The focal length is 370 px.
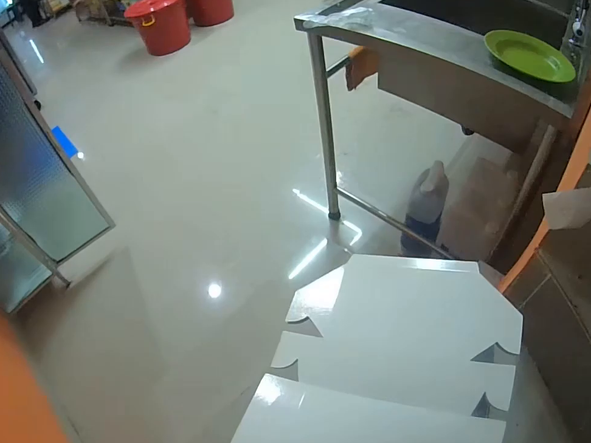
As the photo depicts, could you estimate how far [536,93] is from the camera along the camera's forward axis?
573 millimetres

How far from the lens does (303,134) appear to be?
6.701ft

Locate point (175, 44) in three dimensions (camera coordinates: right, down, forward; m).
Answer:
(-0.870, -1.355, 2.488)

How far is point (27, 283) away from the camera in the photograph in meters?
1.26

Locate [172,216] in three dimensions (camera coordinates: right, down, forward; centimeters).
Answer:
(-56.2, -2.6, 164.2)

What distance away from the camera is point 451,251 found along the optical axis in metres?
1.14

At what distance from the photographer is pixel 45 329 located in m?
1.23

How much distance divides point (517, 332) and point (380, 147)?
1529 millimetres

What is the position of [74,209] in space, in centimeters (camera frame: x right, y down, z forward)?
(-89.0, -5.8, 132.5)

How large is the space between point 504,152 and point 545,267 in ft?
4.60

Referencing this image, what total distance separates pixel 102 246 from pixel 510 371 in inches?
63.13

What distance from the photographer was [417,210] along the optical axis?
3.907 ft

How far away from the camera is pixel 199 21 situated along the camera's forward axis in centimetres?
272.0

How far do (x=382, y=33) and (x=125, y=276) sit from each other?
1343 mm

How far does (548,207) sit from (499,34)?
524 millimetres

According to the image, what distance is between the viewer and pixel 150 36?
8.044 ft

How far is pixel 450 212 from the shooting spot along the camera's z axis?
1.11m

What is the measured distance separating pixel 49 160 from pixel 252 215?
94.8 centimetres
